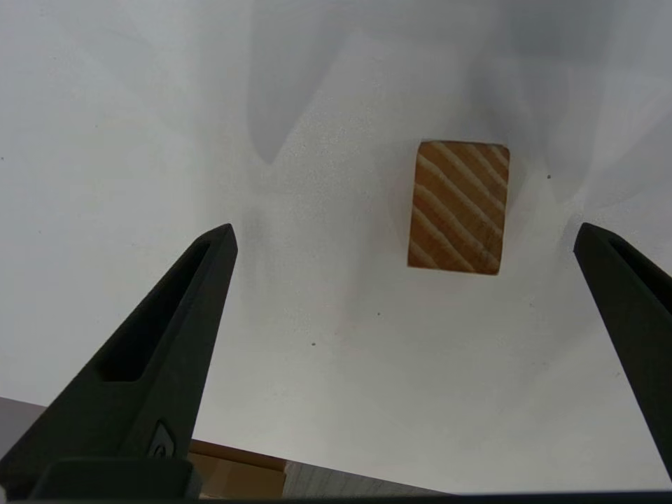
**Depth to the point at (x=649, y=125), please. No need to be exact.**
11 cm, roughly.

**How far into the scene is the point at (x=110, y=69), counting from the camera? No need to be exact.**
Close to 13 cm.

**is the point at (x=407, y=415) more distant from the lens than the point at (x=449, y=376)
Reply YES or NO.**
YES

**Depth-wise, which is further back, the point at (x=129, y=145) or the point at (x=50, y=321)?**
Farther: the point at (x=50, y=321)

